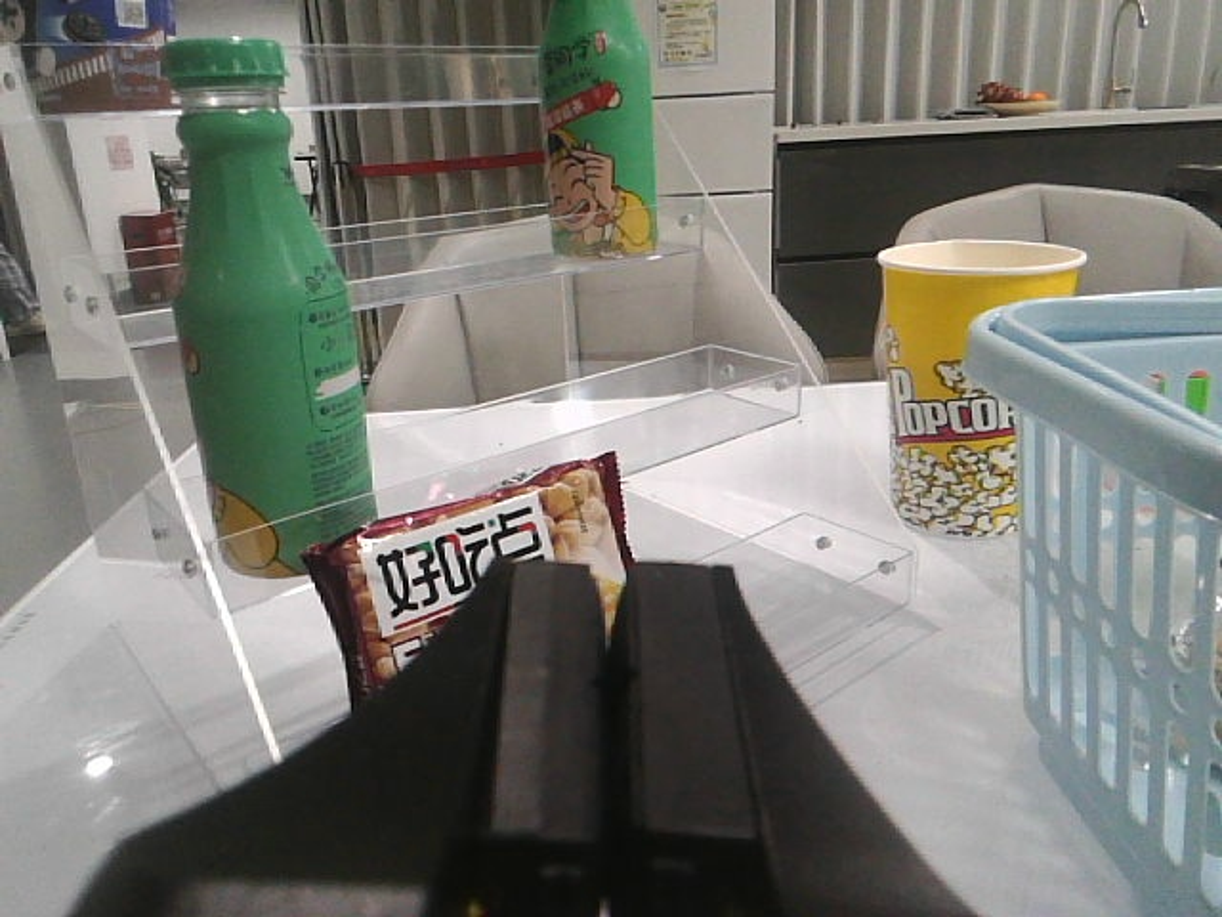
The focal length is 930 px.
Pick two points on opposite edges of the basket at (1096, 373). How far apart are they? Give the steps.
Actual span ≈ 21.1 cm
Opposite edges: (1094, 297), (1094, 828)
Span in pixels = 828 - 297 = 531 px
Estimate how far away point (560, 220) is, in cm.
55.5
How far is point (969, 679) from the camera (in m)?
0.461
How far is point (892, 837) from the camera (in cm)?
7.1
